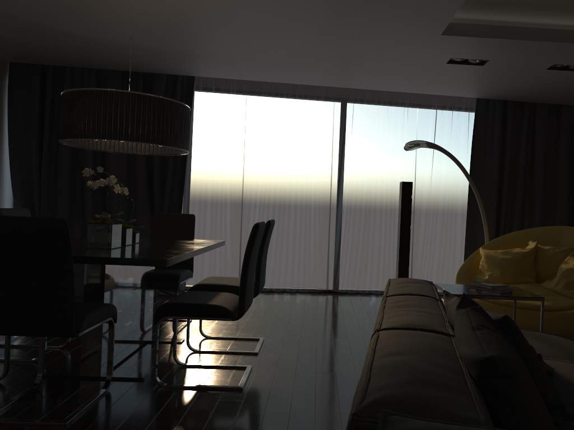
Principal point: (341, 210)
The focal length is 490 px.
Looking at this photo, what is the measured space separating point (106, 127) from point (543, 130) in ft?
16.9

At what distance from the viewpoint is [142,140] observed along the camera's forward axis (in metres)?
3.01

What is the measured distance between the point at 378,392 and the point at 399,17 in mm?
3171

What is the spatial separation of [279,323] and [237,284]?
1081 millimetres

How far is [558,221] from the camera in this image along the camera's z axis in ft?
20.7

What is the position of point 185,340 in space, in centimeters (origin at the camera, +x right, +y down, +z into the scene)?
(-120, 101, 380)

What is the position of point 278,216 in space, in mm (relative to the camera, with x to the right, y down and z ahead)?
(-788, 79, 6172)

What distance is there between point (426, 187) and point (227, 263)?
270 centimetres

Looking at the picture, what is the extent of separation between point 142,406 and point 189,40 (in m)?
3.11

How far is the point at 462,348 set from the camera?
1.34 metres

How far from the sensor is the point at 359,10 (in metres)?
3.55

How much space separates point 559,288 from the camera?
13.6 ft

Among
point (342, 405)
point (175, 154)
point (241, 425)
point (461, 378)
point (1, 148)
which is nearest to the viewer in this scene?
point (461, 378)

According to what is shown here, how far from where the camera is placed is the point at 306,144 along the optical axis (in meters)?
6.21

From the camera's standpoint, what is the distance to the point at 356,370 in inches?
128

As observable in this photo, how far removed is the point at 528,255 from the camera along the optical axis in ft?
15.0

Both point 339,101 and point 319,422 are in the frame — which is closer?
point 319,422

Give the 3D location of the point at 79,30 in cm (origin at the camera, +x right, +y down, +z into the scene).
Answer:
(-224, -154, 423)

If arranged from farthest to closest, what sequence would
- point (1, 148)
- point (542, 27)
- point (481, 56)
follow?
point (1, 148) → point (481, 56) → point (542, 27)

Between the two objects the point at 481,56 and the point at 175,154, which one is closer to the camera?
the point at 175,154

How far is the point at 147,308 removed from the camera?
3658mm

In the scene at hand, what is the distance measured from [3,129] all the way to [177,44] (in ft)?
8.43

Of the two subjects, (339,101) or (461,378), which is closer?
(461,378)
